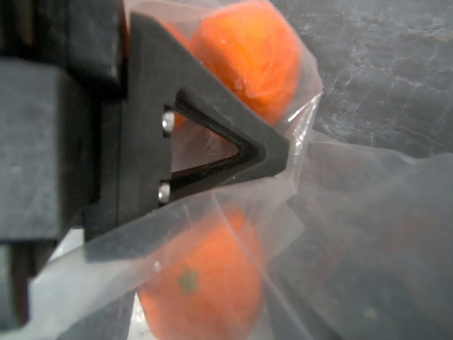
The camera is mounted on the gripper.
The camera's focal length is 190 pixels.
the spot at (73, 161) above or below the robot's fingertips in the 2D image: above
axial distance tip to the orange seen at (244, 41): 4.4 centimeters
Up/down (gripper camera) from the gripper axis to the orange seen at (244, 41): up
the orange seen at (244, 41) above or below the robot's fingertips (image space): above
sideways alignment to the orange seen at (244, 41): 1.8 centimeters right
